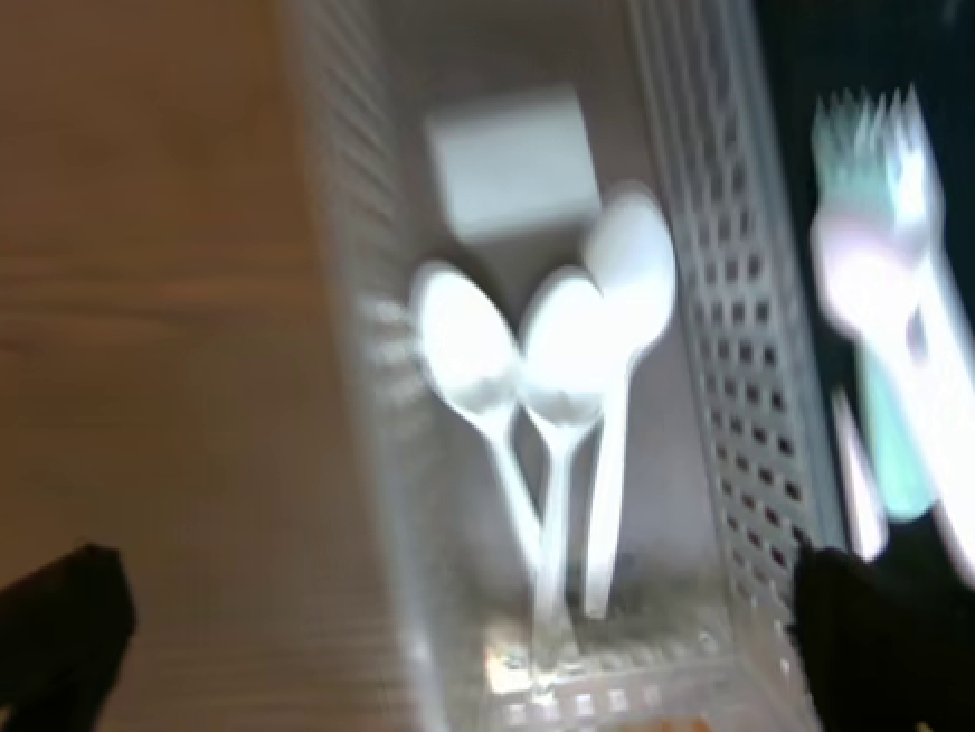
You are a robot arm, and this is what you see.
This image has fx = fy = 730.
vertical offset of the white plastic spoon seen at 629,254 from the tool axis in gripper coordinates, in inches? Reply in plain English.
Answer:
Move the gripper 1.0 inches down.
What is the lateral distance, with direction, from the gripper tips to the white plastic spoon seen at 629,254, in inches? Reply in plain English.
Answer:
Should be 2.7 inches to the right.
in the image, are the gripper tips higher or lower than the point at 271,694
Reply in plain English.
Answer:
In the image, the gripper tips appear higher than the point at 271,694.
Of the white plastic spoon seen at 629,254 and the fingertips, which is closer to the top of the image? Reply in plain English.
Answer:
The white plastic spoon seen at 629,254 is nearer the top of the image than the fingertips.
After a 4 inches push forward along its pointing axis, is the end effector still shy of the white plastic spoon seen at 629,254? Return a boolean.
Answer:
true
